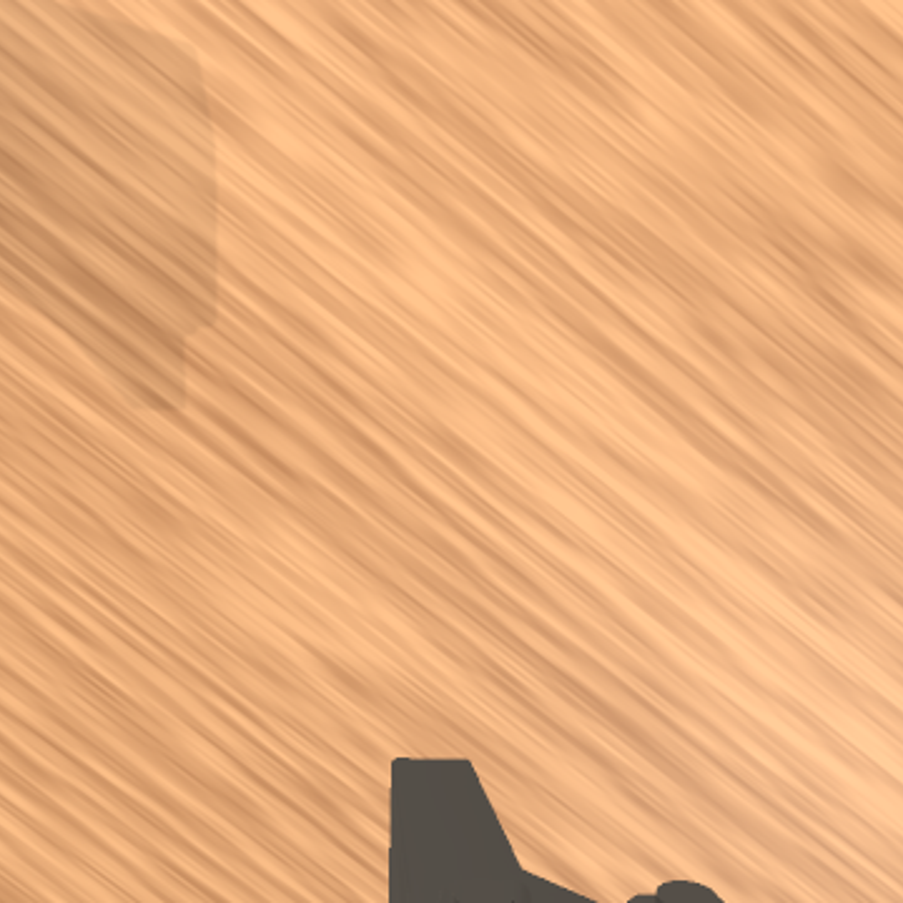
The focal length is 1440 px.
what correction lines the end effector up with the spot at pixel (x=344, y=482)? horizontal and vertical
A. 0.03 m to the right / 0.02 m up B. 0.03 m to the left / 0.02 m up
A
How far ahead, along the approach direction, is the spot at pixel (x=344, y=482) from the gripper fingers?
A. 0.16 m B. 0.29 m C. 0.09 m
C
